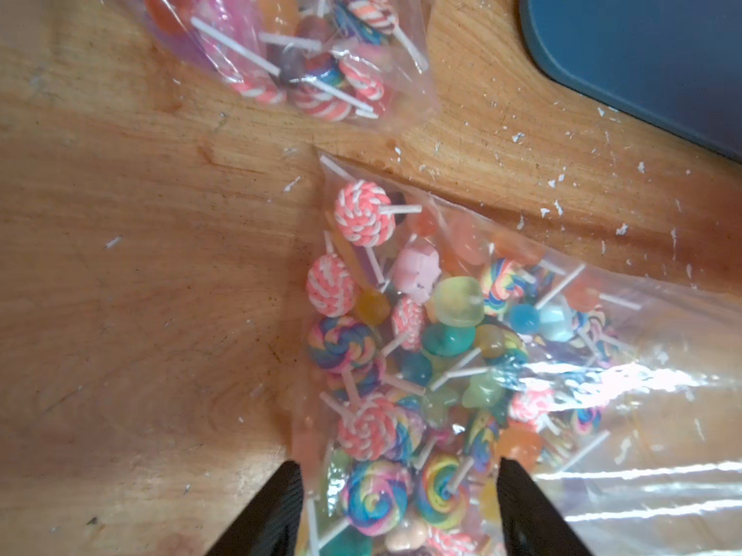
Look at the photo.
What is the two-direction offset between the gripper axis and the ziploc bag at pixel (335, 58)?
2 centimetres left and 10 centimetres up
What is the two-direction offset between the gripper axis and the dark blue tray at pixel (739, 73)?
26 centimetres right and 11 centimetres up
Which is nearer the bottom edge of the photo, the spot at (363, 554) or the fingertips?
the spot at (363, 554)
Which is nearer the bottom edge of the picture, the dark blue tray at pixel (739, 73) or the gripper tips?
the gripper tips
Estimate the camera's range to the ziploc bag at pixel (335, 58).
12 centimetres
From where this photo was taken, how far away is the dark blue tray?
25 centimetres
